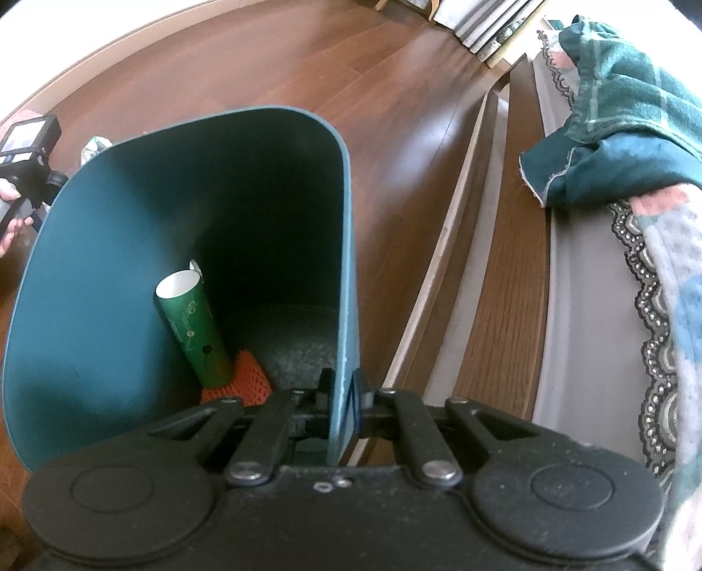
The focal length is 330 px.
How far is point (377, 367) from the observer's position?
0.48m

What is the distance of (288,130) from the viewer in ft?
0.52

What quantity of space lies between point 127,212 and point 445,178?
66.6cm

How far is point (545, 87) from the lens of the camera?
0.53 meters

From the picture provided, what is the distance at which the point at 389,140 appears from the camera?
66.0cm

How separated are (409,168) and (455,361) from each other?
1.372 ft

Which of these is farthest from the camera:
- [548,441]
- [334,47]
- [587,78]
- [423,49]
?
[423,49]

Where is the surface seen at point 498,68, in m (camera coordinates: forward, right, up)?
(1.158, 0.707, 1.081)

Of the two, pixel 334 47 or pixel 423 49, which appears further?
pixel 423 49

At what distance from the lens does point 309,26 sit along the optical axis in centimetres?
72.5

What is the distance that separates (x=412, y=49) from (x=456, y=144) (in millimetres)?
493

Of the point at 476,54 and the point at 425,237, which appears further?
the point at 476,54

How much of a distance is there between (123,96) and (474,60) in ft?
4.63

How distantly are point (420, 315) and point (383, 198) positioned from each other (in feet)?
0.76

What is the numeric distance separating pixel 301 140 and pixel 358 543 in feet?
0.58

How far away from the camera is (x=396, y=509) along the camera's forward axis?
0.05m

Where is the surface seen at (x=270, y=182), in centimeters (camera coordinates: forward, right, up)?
(19.6, -5.0, 7.3)

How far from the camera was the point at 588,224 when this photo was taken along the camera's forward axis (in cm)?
26.4

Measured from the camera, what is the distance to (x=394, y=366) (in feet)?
1.57

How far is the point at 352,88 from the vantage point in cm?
67.8

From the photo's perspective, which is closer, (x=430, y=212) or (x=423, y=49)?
(x=430, y=212)

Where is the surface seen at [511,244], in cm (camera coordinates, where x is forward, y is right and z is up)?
(37.2, 20.2, 6.6)

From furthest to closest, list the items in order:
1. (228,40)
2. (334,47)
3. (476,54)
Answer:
(476,54)
(334,47)
(228,40)
